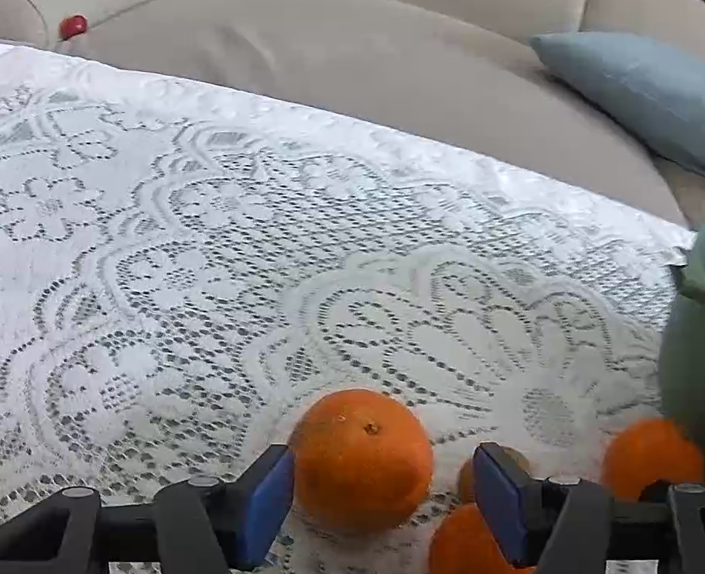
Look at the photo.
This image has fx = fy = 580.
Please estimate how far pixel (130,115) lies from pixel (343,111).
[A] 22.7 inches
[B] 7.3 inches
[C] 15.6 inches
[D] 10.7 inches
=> B
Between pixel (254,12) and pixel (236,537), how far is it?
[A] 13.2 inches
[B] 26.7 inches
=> B
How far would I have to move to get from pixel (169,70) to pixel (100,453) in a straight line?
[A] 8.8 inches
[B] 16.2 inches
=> B
